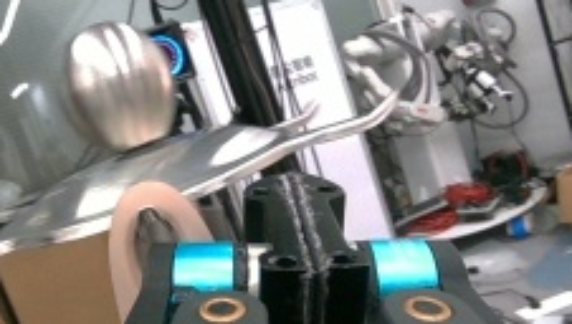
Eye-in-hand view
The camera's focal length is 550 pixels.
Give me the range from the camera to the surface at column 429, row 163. ~299cm
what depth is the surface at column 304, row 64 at ~230cm
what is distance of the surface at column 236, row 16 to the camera ~134cm
